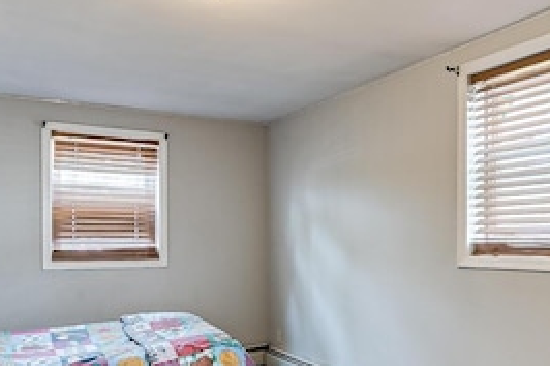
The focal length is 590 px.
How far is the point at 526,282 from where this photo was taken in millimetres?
2666

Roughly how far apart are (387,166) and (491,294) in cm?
120

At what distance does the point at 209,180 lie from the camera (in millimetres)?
5275

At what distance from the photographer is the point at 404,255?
356 centimetres

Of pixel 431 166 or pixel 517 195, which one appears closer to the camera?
pixel 517 195

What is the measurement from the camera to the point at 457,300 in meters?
3.09

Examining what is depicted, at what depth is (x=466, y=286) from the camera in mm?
3036

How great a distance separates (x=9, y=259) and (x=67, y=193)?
0.63 metres

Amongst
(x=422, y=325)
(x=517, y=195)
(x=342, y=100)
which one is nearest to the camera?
(x=517, y=195)

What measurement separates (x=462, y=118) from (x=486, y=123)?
17 cm

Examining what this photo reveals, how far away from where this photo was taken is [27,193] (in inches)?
186

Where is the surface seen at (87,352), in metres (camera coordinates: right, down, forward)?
(-1.05, 0.99, 3.54)

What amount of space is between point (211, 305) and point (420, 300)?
2323 millimetres

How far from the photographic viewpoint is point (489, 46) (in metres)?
2.97

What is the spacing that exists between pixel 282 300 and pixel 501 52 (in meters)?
3.00

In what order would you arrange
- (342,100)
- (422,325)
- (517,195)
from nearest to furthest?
(517,195) < (422,325) < (342,100)

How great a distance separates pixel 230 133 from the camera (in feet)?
17.7

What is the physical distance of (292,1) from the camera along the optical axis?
8.85ft

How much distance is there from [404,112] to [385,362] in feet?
5.28

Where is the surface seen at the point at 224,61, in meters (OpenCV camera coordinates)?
(-0.27, -0.71, 3.66)

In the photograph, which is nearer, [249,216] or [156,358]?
[156,358]

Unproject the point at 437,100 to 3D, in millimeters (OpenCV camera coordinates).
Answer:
(957, -476, 3361)

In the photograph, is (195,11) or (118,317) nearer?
(195,11)
